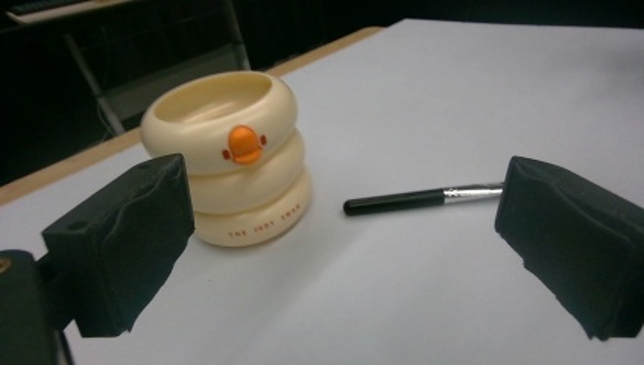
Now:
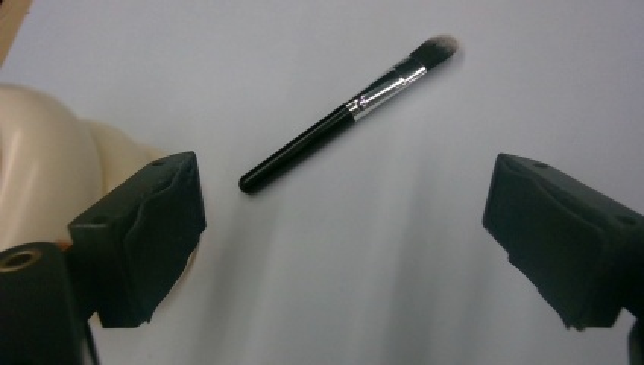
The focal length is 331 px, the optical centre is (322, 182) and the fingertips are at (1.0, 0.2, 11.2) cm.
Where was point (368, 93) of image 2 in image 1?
[461, 189]
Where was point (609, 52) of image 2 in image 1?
out of view
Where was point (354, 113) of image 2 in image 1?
[446, 197]
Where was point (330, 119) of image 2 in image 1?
[428, 194]
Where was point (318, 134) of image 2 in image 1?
[415, 199]
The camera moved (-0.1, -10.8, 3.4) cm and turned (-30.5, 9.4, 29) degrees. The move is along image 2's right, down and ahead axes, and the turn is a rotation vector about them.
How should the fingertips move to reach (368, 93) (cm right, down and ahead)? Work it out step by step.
In image 1: (461, 189)
Lens distortion: small
With the camera's turn undone = (461, 189) rotated by (30.5, -9.4, -29) degrees = (358, -61)
Shift in y = -61 - 93 = -154 px
Pixels from centre = -61 - 182 = -243 px
Depth = (focal length × move down - pixels from centre × move ahead) / shift = (331 × (-10.8) - (-243) × 3.4) / (-154) = (-3574.8 - (-826.2)) / (-154) = -2748.6 / (-154) = 17.8 cm
Right of the camera = (x - centre x) × depth / focal length = (368 - 322) × 17.8 / 331 = 2.5 cm
Down from the camera = (y - centre y) × depth / focal length = (93 - 182) × 17.8 / 331 = -4.8 cm
From the fingertips = (right, down, depth) - fingertips = (2.5, -4.8, 17.8) - (1.0, 0.2, 11.2) = (1.5, -5.0, 6.6) cm
Between the fingers? no
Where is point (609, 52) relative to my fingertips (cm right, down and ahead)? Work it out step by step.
In image 1: out of view, so can't triangulate
Depth by eye ≈ 15.5 cm
Right of the camera ≈ 13.6 cm
Down from the camera ≈ -6.2 cm
From the fingertips = (right, down, depth) - fingertips = (13.6, -6.2, 15.5) - (1.0, 0.2, 11.2) = (12.6, -6.4, 4.3) cm
Between the fingers? no
